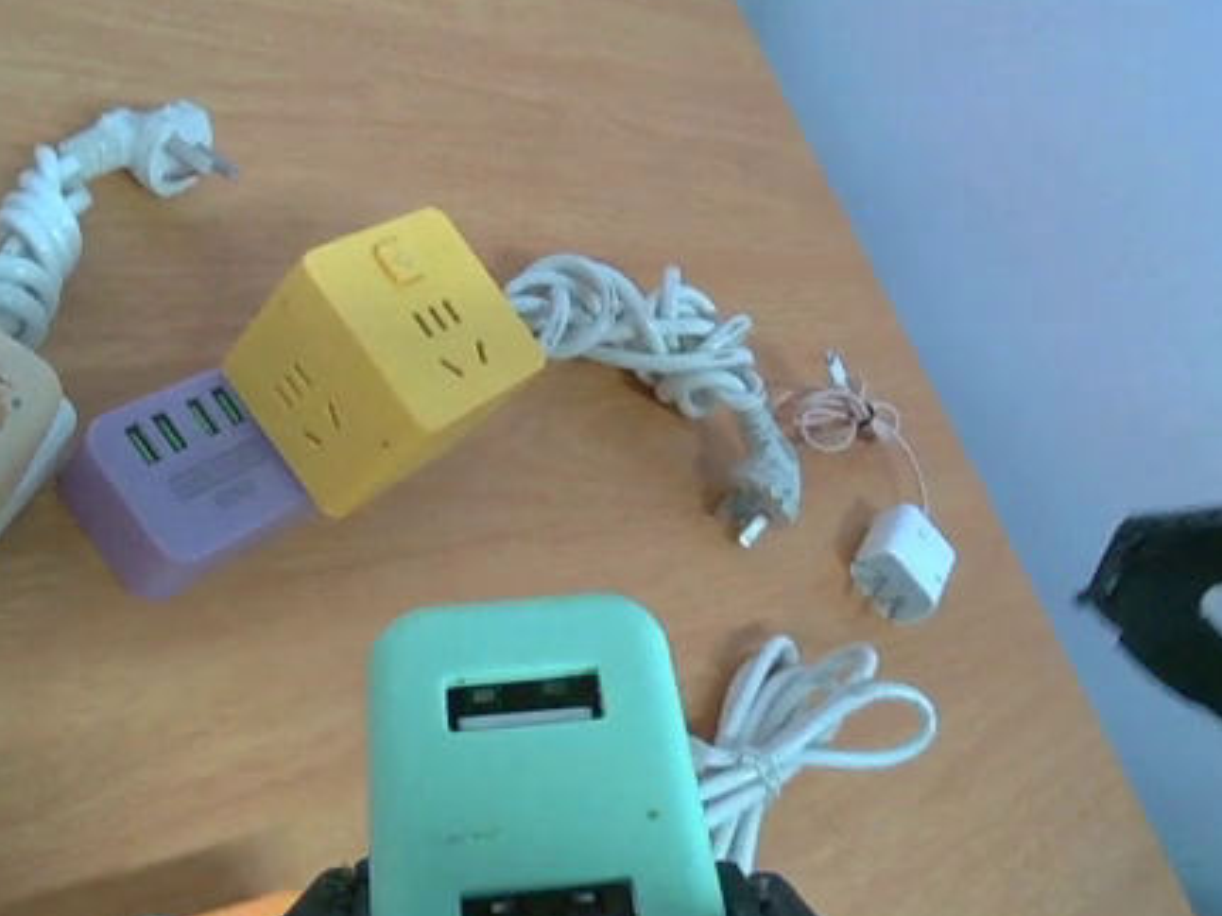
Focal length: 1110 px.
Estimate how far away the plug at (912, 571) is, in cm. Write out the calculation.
True size: about 4.5 cm
Edge pixels: (871, 530), (939, 598)
Size in the image = sqrt((939 - 871)^2 + (598 - 530)^2) = 96 px
Depth = focal length * true size / size in the image = 1110 * 4.5 / 96 = 52.0 cm
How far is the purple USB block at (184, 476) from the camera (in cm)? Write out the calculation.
True size: about 5.6 cm
Edge pixels: (92, 538), (257, 428)
Size in the image = sqrt((257 - 92)^2 + (538 - 428)^2) = 198 px
Depth = focal length * true size / size in the image = 1110 * 5.6 / 198 = 31.4 cm
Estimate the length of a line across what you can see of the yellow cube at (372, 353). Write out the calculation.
True size: about 8.0 cm
Edge pixels: (264, 431), (485, 273)
Size in the image = sqrt((485 - 264)^2 + (431 - 273)^2) = 272 px
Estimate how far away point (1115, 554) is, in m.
0.153
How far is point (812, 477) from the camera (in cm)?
54.5
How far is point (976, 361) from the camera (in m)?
0.688
